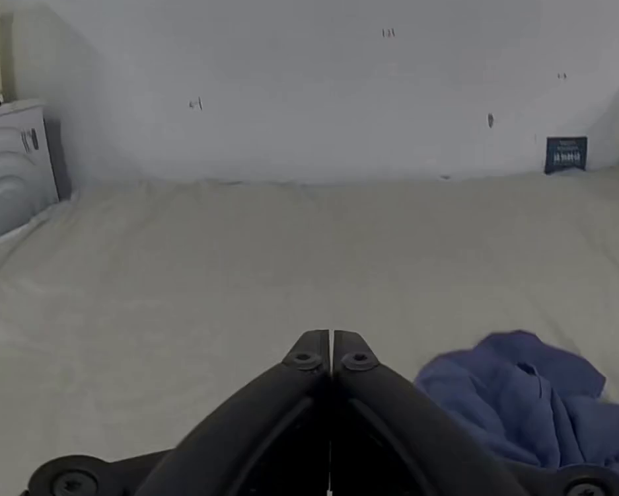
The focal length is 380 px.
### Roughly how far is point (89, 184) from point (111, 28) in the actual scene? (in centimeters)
They're about 61.1 centimeters apart.

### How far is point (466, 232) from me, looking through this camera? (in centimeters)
Maybe 75.3 centimeters.

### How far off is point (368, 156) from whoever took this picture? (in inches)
Approximately 46.0 inches.

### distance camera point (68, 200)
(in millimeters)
It's roughly 1039 millimeters from the lens.

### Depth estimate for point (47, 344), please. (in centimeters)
Estimated at 47.6 centimeters.

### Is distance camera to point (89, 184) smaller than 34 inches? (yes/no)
No

